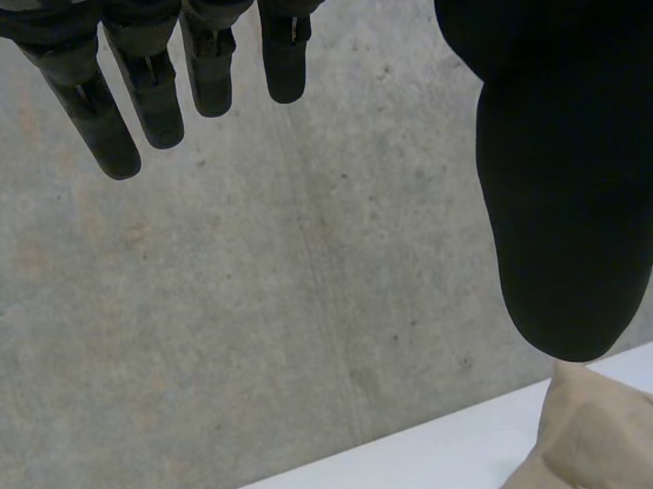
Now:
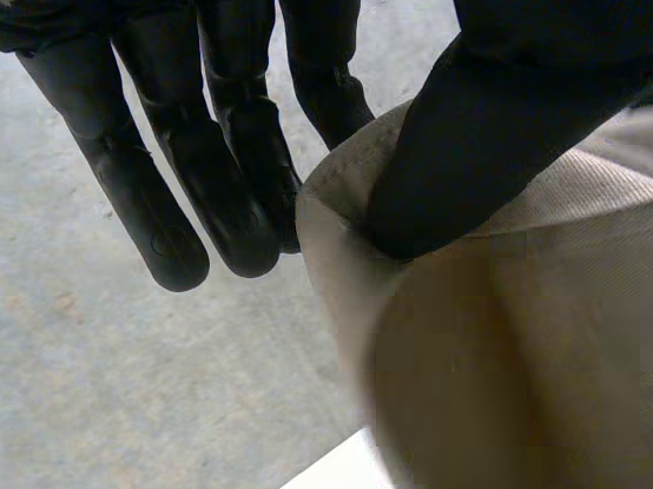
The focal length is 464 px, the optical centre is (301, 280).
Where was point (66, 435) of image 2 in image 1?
[100, 360]
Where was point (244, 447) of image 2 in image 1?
[260, 423]
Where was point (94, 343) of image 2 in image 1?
[151, 282]
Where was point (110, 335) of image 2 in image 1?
[168, 278]
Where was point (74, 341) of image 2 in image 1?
[134, 274]
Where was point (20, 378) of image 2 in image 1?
[74, 294]
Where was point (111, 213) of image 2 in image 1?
[203, 163]
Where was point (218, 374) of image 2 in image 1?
[257, 346]
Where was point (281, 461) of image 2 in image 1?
[290, 447]
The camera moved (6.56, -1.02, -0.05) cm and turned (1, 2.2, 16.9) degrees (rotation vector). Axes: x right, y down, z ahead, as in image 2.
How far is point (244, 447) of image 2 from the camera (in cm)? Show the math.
Same point in image 1: (260, 423)
Lens distortion: small
Without the rotation = (260, 423) rotated by (-1, -2.2, -16.9) degrees = (287, 441)
Shift in x = 287 - 244 = 43 px
Pixels from centre = 287 - 301 = -14 px
Depth = (focal length * move right - pixels from centre * move ahead) / shift = (464 * 6.56 - (-14) * (-0.05)) / 43 = (3043.84 - 0.7) / 43 = 3043.14 / 43 = 70.8 cm
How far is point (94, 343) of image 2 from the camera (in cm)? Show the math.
Same point in image 1: (151, 282)
Lens distortion: small
Without the rotation = (151, 282) rotated by (-1, -2.2, -16.9) degrees = (140, 337)
Shift in x = 140 - 94 = 46 px
Pixels from centre = 140 - 301 = -161 px
Depth = (focal length * move right - pixels from centre * move ahead) / shift = (464 * 6.56 - (-161) * (-0.05)) / 46 = (3043.84 - 8.05) / 46 = 3035.79 / 46 = 66.0 cm
